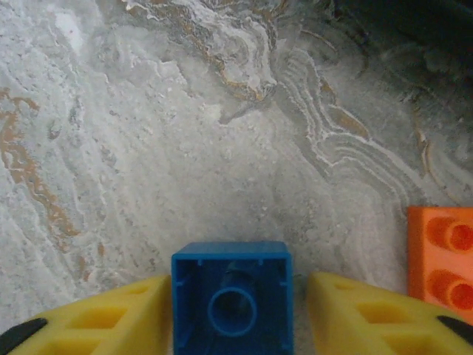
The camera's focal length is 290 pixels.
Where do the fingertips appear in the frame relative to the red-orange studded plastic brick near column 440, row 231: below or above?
Below.

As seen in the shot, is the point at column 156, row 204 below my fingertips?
No.

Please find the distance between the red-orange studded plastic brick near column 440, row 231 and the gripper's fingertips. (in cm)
6.2 cm.

